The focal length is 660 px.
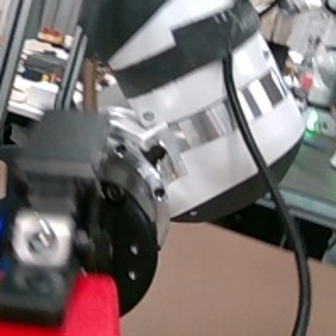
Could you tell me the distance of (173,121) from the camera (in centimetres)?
41.0

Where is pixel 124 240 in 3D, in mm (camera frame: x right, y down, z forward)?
(-21, 34, 318)

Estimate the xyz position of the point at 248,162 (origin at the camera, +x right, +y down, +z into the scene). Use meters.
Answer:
(0.047, -0.004, 0.417)

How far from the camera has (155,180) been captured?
0.363 metres

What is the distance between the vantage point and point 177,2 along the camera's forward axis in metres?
0.412

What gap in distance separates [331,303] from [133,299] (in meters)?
0.880

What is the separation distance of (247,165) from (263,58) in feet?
0.228

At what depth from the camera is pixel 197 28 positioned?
0.410 m

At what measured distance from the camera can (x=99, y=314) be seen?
0.187 meters

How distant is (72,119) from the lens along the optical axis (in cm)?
29.9

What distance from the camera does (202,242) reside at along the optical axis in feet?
4.116

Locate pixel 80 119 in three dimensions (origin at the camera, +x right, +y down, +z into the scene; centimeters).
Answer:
(-4.0, -2.2, 30.1)

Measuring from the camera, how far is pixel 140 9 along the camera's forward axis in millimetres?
409

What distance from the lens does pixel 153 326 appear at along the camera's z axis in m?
0.851
